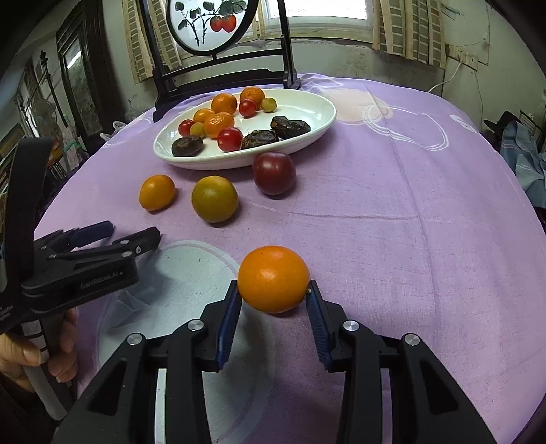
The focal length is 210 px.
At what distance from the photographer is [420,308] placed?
10.9 centimetres

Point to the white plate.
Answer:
[321,121]

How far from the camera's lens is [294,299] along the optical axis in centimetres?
10.2

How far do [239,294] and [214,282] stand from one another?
0.125 feet

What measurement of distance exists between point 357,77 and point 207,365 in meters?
1.13

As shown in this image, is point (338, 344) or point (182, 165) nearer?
point (338, 344)

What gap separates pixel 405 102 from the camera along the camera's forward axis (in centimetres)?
29.8

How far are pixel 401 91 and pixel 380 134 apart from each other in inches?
10.96

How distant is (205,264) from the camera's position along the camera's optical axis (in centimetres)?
15.2

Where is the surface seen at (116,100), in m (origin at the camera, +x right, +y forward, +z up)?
(-1.161, 0.986, 0.972)

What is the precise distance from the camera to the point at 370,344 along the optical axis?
2.52 inches

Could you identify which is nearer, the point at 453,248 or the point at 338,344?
the point at 338,344

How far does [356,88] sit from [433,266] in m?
0.40

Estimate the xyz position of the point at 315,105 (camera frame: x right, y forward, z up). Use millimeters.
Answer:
(64, 275, 196)

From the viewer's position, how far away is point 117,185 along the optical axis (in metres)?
0.25

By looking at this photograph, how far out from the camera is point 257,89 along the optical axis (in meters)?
0.30

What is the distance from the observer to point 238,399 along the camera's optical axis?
0.09 m

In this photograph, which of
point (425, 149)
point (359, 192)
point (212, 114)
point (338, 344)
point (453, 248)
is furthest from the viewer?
point (212, 114)
